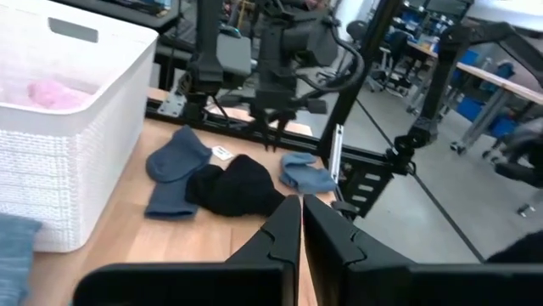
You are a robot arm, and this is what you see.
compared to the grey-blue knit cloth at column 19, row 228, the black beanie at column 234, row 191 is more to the right in this shot.
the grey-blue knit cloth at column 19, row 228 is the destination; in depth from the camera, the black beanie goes closer
